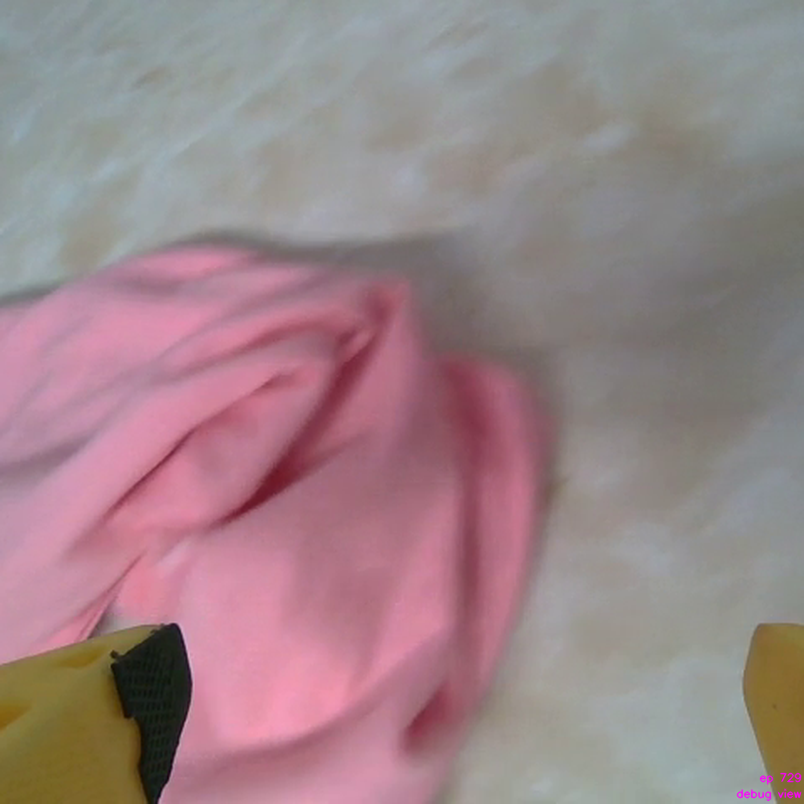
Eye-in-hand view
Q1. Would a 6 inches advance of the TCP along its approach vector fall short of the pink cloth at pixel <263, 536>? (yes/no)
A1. no

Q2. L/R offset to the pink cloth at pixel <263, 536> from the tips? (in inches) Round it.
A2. 2 inches to the left

